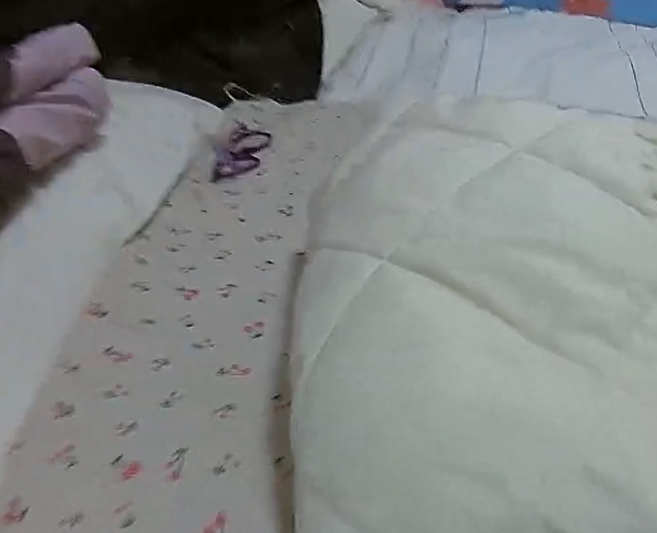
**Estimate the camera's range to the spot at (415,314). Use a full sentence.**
The picture puts the spot at (415,314) at a depth of 8.1 inches.

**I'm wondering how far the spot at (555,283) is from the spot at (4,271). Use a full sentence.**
The spot at (555,283) lies at a distance from the spot at (4,271) of about 13.5 inches.

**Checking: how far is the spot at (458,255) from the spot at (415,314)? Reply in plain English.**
Straight-line distance, the spot at (458,255) to the spot at (415,314): 1.3 inches.

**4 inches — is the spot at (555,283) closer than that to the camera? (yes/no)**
No.

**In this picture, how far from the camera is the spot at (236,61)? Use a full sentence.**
Along the camera's viewing axis, the spot at (236,61) is 28.7 inches out.

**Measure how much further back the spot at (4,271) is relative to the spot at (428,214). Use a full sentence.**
Along the optical axis, the spot at (4,271) is offset behind the spot at (428,214) by 4.1 inches.

